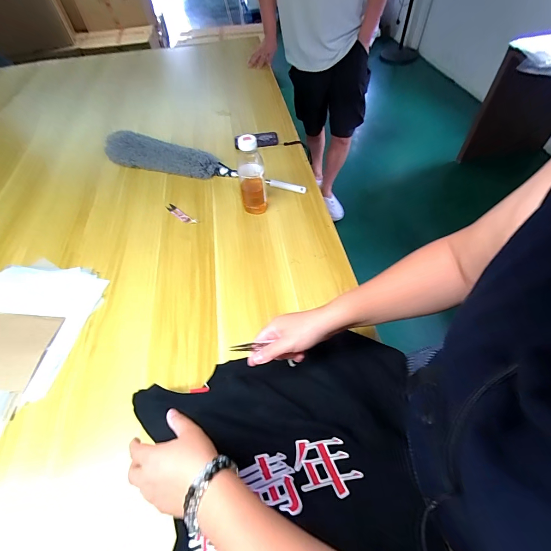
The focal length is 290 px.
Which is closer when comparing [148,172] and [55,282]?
[55,282]

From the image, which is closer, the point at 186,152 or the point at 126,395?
the point at 126,395

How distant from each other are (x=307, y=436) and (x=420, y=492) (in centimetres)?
16.9

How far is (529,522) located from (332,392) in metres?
0.349

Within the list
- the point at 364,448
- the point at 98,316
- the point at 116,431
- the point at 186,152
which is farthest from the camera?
the point at 186,152

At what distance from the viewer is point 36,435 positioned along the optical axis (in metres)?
0.513

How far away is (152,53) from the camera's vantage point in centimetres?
145.4

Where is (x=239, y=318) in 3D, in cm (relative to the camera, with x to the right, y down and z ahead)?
(-7.9, 9.4, 63.0)

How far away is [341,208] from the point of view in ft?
6.001

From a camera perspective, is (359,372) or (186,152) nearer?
(359,372)

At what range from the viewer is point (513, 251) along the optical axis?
0.224 meters

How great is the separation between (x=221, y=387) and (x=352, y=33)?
5.336 feet

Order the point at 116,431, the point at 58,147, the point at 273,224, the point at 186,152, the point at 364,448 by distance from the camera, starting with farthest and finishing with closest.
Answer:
the point at 58,147 > the point at 186,152 > the point at 273,224 > the point at 116,431 > the point at 364,448

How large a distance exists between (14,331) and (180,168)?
0.585 metres

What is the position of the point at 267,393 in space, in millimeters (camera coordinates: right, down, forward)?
(-13, 203, 497)

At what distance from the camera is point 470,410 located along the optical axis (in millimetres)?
207

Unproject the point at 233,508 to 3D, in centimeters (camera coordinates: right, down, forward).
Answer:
(-3.7, 20.8, 25.9)

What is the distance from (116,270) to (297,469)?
57.6cm

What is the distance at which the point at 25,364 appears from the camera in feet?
1.849

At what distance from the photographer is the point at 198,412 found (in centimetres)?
46.0

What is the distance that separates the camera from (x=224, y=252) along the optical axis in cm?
68.6

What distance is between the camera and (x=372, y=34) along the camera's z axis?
1292mm

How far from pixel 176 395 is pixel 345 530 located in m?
0.304
